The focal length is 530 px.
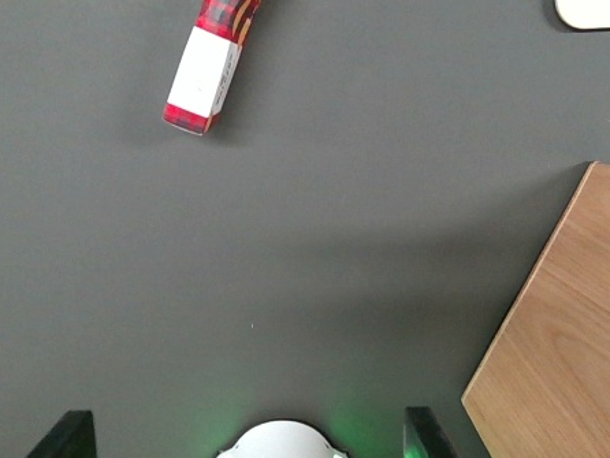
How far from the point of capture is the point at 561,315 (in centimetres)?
57.1

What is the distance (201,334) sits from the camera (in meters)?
0.681

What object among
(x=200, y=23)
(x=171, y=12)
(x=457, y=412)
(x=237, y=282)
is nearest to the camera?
(x=200, y=23)

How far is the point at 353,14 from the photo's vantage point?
575mm

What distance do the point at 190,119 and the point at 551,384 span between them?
44.7cm

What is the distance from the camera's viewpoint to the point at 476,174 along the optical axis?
0.632 metres

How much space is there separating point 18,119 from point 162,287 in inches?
10.04

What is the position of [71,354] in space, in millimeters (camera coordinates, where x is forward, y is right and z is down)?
(682, -307, 166)

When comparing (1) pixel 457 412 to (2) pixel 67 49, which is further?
(1) pixel 457 412

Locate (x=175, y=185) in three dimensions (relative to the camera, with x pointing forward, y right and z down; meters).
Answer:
(0.621, -0.152, -0.051)

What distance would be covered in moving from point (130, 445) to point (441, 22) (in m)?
0.672

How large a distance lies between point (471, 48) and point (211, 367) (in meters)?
0.499

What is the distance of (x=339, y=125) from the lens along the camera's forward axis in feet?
1.997

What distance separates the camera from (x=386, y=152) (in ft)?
2.037

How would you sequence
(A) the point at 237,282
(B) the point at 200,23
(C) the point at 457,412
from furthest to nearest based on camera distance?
(C) the point at 457,412 > (A) the point at 237,282 > (B) the point at 200,23

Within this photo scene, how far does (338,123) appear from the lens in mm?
609

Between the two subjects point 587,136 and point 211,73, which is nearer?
point 211,73

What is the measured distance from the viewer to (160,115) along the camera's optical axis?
0.596m

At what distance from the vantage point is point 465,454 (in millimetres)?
753

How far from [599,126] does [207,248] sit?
1.575 feet

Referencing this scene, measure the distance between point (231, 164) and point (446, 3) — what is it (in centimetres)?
29.2

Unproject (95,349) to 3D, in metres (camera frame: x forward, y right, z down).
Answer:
(0.680, -0.275, 0.158)
